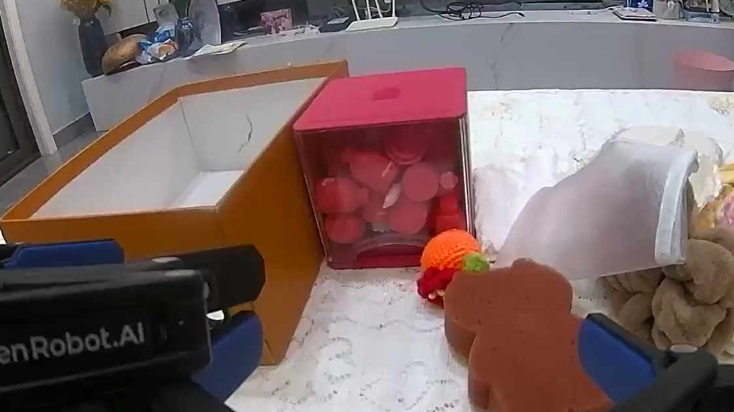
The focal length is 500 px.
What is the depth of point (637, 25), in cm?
157.5
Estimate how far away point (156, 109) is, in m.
0.46
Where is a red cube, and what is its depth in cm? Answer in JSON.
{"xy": [391, 177], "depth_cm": 33.3}
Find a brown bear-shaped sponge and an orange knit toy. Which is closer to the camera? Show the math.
Brown bear-shaped sponge: at (523, 342), depth ≈ 24.3 cm
Orange knit toy: at (450, 250), depth ≈ 31.4 cm
Comparison: 24.3 < 31.4
Answer: brown bear-shaped sponge
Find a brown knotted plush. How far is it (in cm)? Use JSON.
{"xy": [694, 289], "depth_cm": 21.3}
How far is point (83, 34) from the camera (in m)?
2.00
